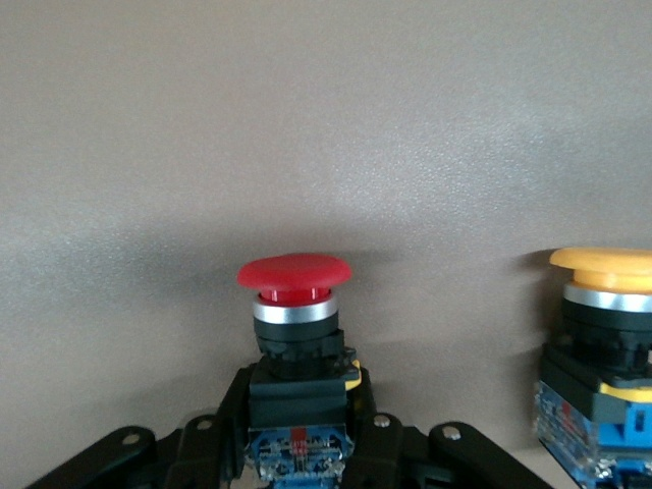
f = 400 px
[request] Tell me the distance from the camera to the point at (279,276).
[reply] 12.2 centimetres
[request] What is the depth value of the point at (246,273)?
[reply] 12.7 centimetres
[request] What's the distance to the yellow-capped button at (606,305) from the camera position?
[reply] 12.2 centimetres
[request] Which one is more in the foreground, the point at (597,105) or the point at (308,271)?
[reply] The point at (308,271)
[request] camera to the point at (445,400) distance pls
[reply] 15.4 centimetres
